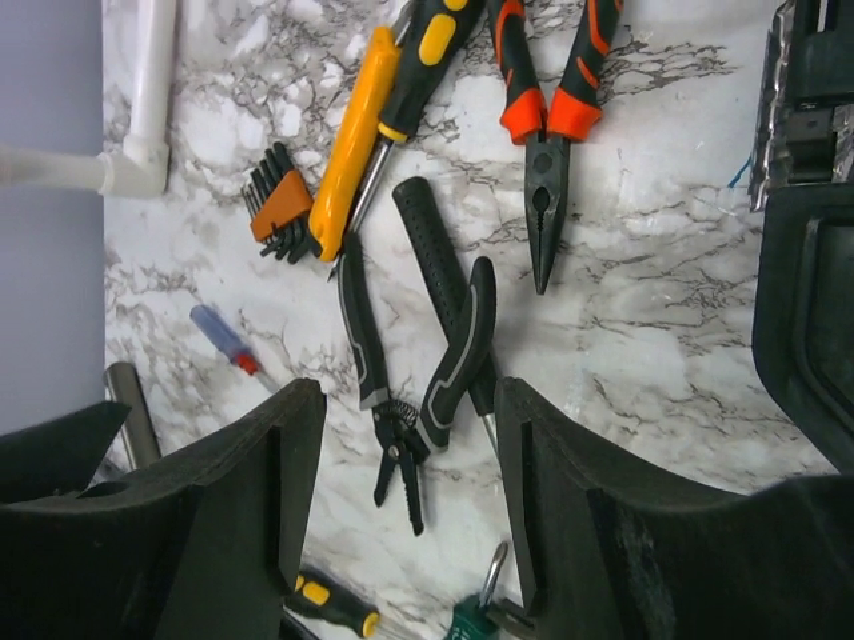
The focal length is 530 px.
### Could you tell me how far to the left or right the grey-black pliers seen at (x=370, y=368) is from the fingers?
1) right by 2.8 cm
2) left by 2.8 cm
2

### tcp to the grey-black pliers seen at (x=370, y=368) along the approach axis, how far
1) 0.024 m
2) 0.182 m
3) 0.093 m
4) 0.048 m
3

